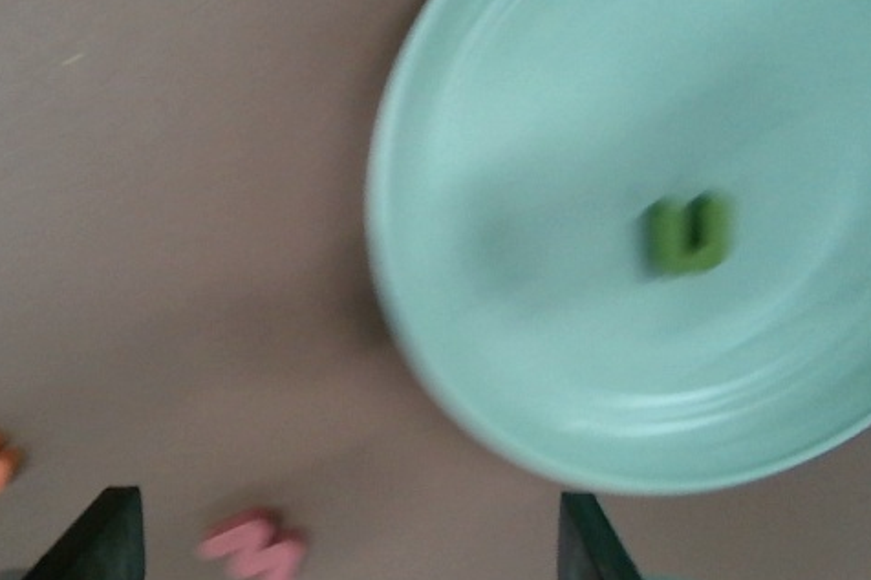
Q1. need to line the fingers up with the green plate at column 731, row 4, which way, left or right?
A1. Right.

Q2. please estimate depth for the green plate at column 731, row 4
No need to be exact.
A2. ~8 in.

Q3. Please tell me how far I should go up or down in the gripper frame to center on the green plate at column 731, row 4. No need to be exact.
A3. Up by 5 in.

